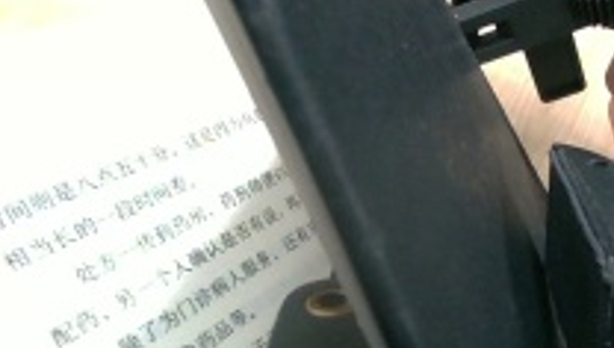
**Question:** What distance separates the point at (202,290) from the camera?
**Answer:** 7.9 inches from the camera.

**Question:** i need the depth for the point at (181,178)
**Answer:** The depth is 8.8 inches.

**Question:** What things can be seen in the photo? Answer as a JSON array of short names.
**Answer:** ["printed page", "large black object", "black gripper parts", "wooden surface"]

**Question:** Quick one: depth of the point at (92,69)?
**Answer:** Somewhere near 9.5 inches.

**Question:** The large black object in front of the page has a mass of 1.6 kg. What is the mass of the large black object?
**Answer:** The large black object has a mass of 1.6 kg.

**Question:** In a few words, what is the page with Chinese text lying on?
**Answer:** A light wooden surface

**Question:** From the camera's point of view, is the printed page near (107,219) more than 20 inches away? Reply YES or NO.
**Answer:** NO

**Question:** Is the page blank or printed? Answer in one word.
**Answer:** Printed

